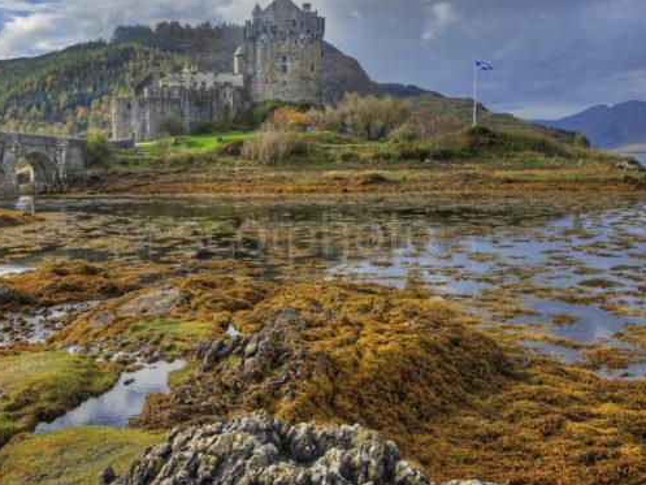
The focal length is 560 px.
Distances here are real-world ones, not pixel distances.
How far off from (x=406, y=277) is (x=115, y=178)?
180ft

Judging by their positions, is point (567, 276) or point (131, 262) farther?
point (131, 262)

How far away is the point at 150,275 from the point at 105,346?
854 cm

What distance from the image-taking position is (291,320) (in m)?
11.9

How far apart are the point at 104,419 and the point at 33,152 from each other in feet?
201

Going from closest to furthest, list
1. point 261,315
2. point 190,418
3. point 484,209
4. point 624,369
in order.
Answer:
point 190,418 < point 624,369 < point 261,315 < point 484,209

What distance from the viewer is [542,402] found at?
9394mm

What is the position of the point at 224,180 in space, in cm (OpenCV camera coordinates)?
(-1104, -695, 6203)

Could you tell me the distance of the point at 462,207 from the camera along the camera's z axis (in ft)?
137

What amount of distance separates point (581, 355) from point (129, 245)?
21.6m

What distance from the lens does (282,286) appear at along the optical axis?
17603 mm

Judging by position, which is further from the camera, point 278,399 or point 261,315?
point 261,315

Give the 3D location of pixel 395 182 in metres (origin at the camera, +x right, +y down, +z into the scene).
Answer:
(7.18, -5.95, 55.92)

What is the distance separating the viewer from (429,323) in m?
12.4

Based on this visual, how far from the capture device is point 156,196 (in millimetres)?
54325

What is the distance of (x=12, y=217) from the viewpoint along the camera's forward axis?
1438 inches

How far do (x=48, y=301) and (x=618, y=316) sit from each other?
1576 cm

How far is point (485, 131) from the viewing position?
74.6 metres

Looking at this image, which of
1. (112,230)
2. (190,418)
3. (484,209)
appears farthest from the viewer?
(484,209)

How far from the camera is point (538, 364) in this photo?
11256mm

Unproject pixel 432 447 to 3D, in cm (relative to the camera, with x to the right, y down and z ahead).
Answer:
(150, 283, 779)

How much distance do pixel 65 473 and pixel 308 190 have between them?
4811cm
